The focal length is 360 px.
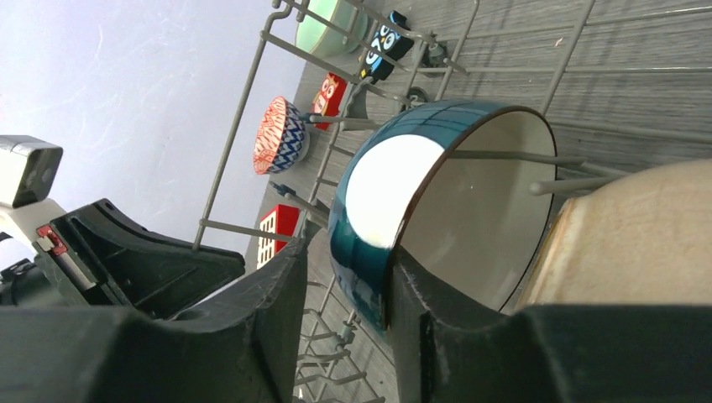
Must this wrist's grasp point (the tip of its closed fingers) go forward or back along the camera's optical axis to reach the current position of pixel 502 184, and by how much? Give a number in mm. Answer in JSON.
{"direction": "forward", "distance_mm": 46}

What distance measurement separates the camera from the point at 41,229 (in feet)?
0.761

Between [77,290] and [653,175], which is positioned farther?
[77,290]

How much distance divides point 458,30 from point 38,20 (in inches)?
22.87

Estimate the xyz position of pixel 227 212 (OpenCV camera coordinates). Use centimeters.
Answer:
(-24.8, 1.3, 72.4)

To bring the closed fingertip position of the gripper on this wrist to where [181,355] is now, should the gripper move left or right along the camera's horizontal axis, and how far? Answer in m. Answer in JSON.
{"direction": "left", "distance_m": 0.019}

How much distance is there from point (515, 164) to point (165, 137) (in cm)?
61.1

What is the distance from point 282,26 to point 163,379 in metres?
0.736

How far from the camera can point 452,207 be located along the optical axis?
0.197m

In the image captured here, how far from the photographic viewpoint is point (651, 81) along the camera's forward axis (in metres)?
0.188

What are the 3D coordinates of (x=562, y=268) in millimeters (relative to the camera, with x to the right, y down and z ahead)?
(49, 14, 84)

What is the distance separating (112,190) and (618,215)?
2.333 ft

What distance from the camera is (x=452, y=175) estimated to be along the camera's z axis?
191 millimetres

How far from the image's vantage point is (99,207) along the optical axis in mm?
271

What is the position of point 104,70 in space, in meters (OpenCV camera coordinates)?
(-0.386, -0.212, 0.561)

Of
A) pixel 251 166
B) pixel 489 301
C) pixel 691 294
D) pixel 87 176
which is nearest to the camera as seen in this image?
pixel 691 294

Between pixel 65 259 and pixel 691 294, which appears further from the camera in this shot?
pixel 65 259

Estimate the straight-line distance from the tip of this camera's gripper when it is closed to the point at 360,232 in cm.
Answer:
2.3

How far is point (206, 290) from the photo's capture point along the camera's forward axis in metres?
0.280

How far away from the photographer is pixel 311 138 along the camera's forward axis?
1.764ft

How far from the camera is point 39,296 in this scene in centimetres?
24.3

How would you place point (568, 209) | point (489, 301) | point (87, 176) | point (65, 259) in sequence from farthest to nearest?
point (87, 176), point (65, 259), point (489, 301), point (568, 209)

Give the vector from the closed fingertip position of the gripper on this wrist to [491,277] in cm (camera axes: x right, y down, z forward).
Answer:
(8.1, 2.2, 5.3)

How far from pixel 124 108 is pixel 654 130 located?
67.5cm

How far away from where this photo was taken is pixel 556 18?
0.243 meters

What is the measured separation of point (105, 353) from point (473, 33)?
34.2cm
